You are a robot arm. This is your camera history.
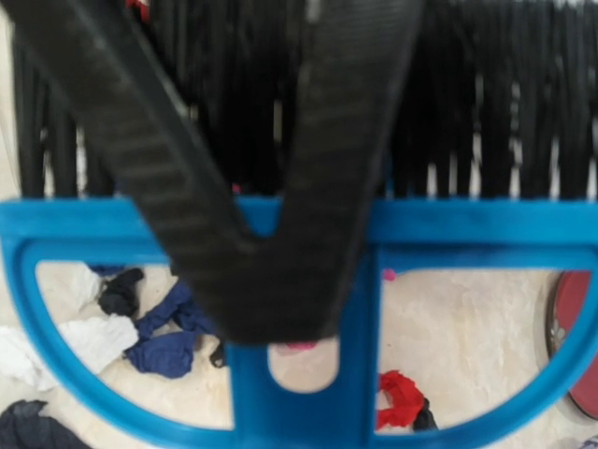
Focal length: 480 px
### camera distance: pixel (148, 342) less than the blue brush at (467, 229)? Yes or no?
no

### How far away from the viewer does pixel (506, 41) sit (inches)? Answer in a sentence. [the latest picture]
Seen from the camera, pixel (506, 41) lies at a depth of 2.4 inches.

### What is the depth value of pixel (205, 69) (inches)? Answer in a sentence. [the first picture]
The range from the camera to pixel (205, 69) is 2.7 inches.

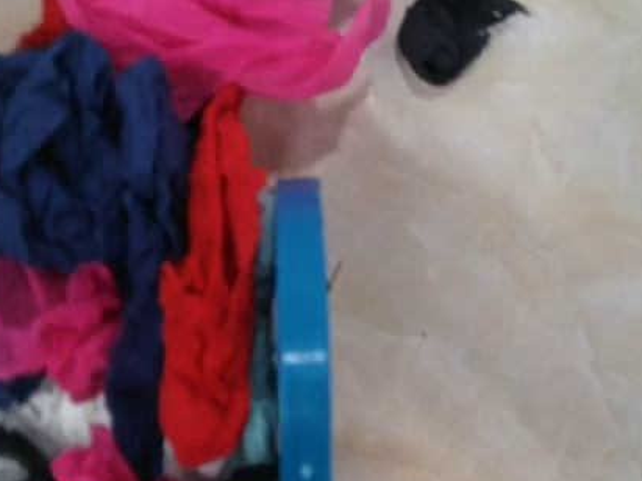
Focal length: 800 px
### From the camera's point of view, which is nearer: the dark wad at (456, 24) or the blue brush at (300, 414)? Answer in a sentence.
From the camera's viewpoint, the closer of the dark wad at (456, 24) and the blue brush at (300, 414) is the blue brush.

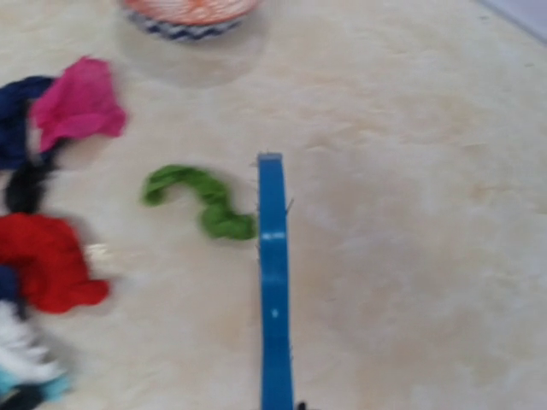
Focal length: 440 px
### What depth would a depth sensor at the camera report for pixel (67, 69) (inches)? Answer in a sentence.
The camera sees pixel (67, 69) at a depth of 9.7 inches.

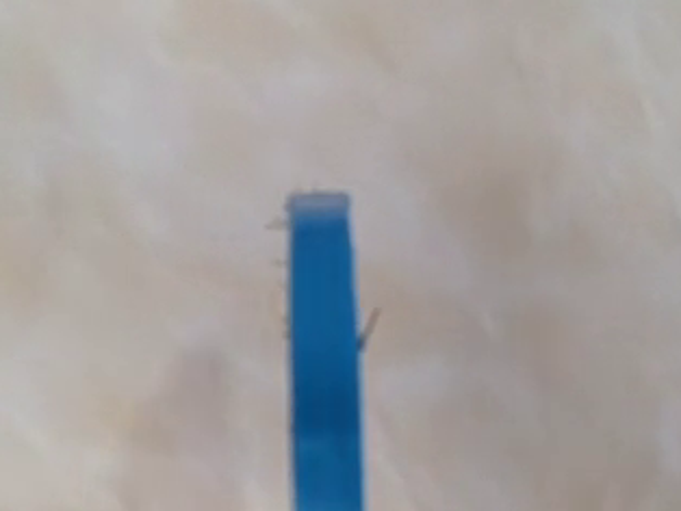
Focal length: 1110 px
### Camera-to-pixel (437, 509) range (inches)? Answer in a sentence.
The depth of pixel (437, 509) is 11.1 inches.

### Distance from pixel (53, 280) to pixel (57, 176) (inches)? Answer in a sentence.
Pixel (57, 176) and pixel (53, 280) sit about 1.0 inches from each other.

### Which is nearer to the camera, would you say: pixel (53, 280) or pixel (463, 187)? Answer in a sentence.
Depth-wise, of pixel (53, 280) and pixel (463, 187), the nearer is pixel (53, 280).

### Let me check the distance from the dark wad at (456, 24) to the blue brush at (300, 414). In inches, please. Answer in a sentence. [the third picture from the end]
The Euclidean distance from the dark wad at (456, 24) to the blue brush at (300, 414) measures 5.8 inches.

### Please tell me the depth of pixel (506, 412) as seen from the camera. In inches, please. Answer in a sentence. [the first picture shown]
In camera coordinates, pixel (506, 412) has a depth of 3.0 inches.

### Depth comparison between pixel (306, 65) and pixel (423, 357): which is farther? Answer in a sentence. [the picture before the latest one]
As for pixel (306, 65) and pixel (423, 357), the farther away is pixel (306, 65).

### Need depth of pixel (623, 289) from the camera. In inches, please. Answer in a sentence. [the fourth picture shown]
The depth of pixel (623, 289) is 12.3 inches.

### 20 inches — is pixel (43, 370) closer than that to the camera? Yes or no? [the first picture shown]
yes

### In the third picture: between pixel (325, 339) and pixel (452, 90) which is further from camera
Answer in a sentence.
Between pixel (325, 339) and pixel (452, 90), the one lying at greater depth is pixel (452, 90).

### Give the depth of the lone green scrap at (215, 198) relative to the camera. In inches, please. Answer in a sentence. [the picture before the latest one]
The camera sees the lone green scrap at (215, 198) at a depth of 10.2 inches.

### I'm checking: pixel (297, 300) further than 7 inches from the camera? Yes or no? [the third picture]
yes

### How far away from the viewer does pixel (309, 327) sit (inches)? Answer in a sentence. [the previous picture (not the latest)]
Pixel (309, 327) appears at a camera distance of 10.5 inches.

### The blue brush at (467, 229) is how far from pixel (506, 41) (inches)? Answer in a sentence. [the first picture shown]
Pixel (506, 41) and the blue brush at (467, 229) are 1.1 inches apart.

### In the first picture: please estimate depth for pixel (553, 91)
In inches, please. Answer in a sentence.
The camera sees pixel (553, 91) at a depth of 2.4 inches.

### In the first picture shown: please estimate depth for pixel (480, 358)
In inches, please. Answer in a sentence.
The z-distance from the camera to pixel (480, 358) is 14.2 inches.

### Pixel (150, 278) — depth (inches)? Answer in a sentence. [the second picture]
Along the camera's viewing axis, pixel (150, 278) is 6.0 inches out.

